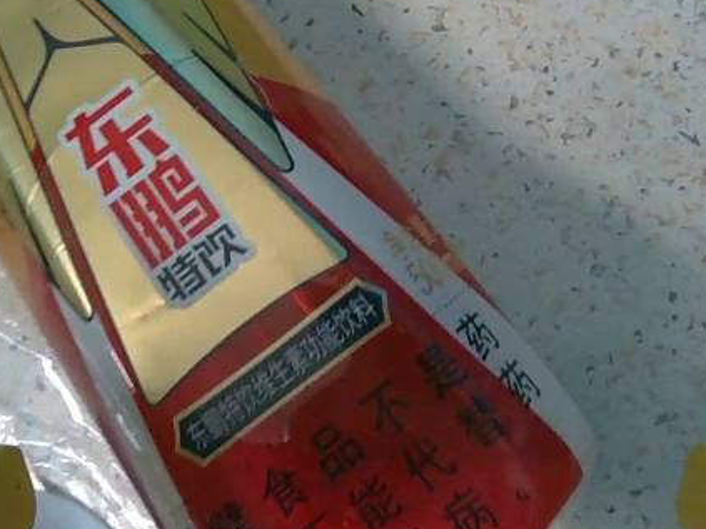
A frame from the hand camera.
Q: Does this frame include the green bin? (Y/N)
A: N
Q: Where in the image can you see a gold-and-red labelled bottle? It may not be in the frame, in which case answer NOT_FOUND.
A: column 257, row 312
Q: in the picture how much farther away the spot at column 626, row 194 is than the spot at column 202, row 10
A: 4.8 cm
